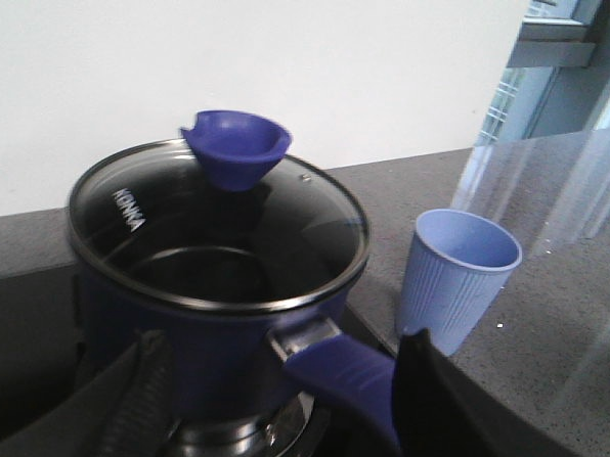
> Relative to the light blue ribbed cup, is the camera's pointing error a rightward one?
No.
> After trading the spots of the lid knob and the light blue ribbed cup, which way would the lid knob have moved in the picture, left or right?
Right.
